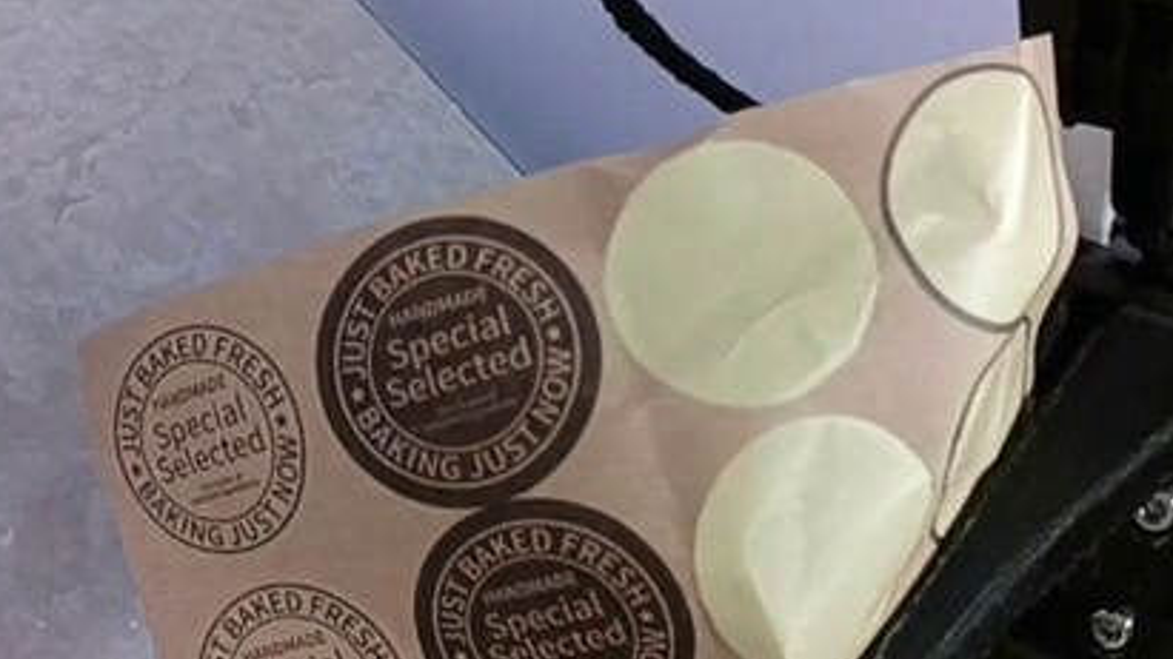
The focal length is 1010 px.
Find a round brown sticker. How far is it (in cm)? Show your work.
Position in the image: (455, 332)
Opposite edges: (459, 218), (459, 506)
Size in pixels = 506 - 218 = 288 px
Physical size ≈ 2.6 cm
Distance = focal length × physical size / size in pixels = 1010 × 2.6 / 288 = 9.1 cm
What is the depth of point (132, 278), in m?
0.406
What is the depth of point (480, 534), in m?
0.090
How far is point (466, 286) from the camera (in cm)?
8.9
